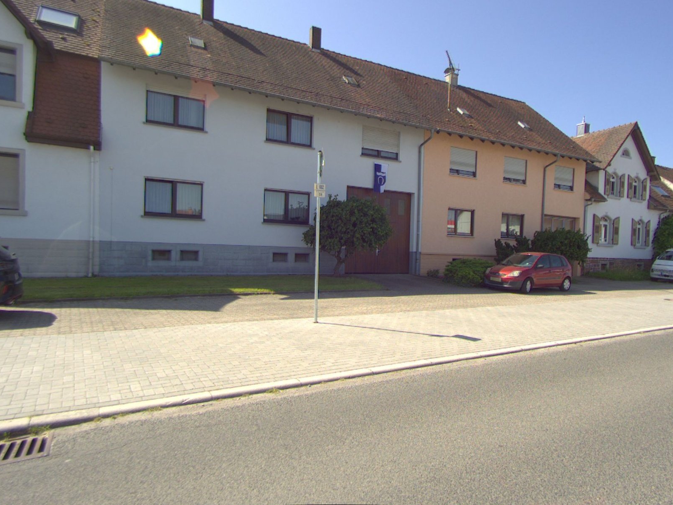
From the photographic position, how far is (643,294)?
50.5ft

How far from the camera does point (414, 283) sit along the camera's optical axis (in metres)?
15.6

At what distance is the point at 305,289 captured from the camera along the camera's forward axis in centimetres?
1247

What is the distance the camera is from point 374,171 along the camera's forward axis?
1821cm

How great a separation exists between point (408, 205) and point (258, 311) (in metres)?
12.2

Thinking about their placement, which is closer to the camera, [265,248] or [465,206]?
[265,248]

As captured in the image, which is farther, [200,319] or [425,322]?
[425,322]

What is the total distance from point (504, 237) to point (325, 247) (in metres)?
11.8

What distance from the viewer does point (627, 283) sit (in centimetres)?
1943

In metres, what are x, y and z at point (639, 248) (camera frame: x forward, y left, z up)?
(27.91, -20.50, 0.27)

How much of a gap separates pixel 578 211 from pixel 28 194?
2685cm

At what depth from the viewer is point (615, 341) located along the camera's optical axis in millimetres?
7355

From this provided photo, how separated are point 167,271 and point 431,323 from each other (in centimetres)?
997

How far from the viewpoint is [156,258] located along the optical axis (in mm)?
14361

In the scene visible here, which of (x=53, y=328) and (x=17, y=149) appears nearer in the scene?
(x=53, y=328)

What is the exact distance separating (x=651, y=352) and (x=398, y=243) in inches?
520

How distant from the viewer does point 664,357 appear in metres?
6.19

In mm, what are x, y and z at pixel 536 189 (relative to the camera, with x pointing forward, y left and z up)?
(23042, -11158, 3363)

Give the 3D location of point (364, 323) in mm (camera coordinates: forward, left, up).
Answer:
(7916, -529, -1301)

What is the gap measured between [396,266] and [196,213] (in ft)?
30.0

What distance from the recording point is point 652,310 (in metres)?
11.2

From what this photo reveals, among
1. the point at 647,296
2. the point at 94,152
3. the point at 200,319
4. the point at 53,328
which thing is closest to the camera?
the point at 53,328

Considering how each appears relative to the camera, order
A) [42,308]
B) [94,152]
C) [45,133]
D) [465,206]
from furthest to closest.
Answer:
1. [465,206]
2. [94,152]
3. [45,133]
4. [42,308]
